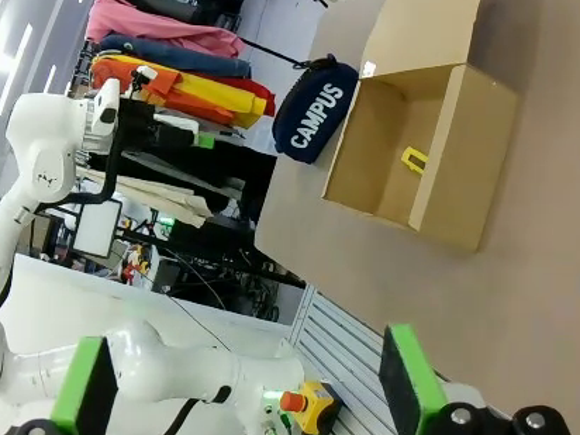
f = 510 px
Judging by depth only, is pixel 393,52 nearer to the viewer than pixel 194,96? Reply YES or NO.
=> YES
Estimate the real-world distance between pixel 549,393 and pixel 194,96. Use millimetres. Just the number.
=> 1849
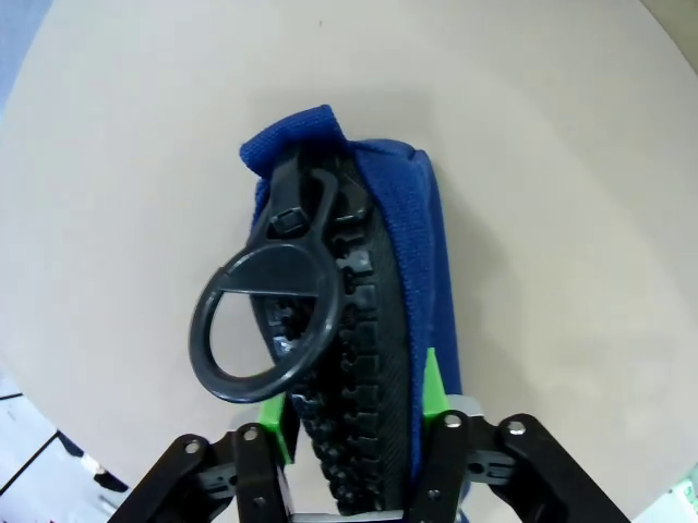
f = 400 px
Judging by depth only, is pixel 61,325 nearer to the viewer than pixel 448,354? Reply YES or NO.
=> NO
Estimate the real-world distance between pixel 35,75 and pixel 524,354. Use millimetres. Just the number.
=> 326
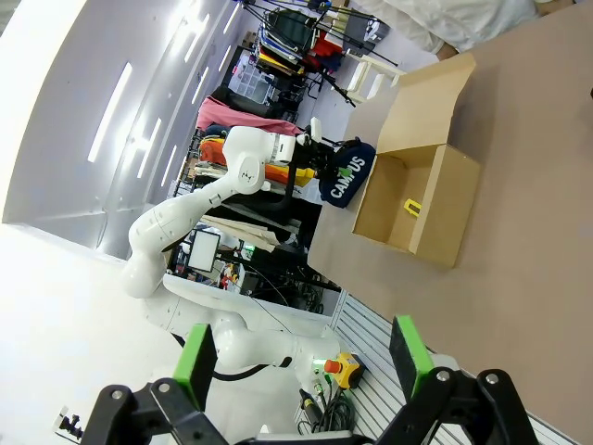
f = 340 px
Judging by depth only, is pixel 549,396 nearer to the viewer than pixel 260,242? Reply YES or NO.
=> YES
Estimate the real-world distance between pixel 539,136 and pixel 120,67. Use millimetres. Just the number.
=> 3524
